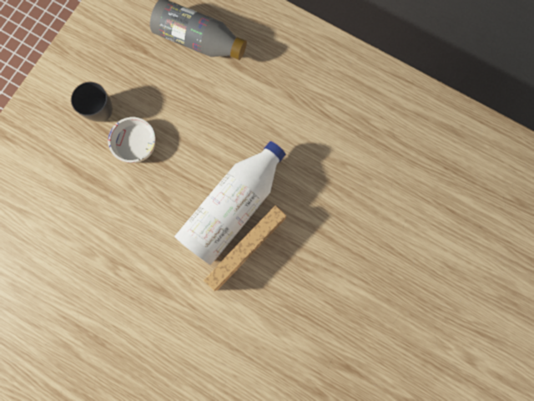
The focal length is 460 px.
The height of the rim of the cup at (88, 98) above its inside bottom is 4 cm.
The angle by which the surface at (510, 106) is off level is 90°.
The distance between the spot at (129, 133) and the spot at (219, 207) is 19 cm.
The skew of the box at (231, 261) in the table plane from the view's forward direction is 43°.
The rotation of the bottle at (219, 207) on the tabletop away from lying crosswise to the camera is 51°.
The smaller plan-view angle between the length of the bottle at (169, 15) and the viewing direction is 67°.
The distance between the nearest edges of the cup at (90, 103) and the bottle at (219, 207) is 19 cm.
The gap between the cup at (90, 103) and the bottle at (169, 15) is 11 cm.
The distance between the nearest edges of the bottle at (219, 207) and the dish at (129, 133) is 11 cm.
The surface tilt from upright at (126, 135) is 90°.
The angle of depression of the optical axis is 80°.
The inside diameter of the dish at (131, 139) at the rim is 6 cm.
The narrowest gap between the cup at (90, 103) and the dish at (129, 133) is 2 cm.
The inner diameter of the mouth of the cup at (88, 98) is 5 cm.
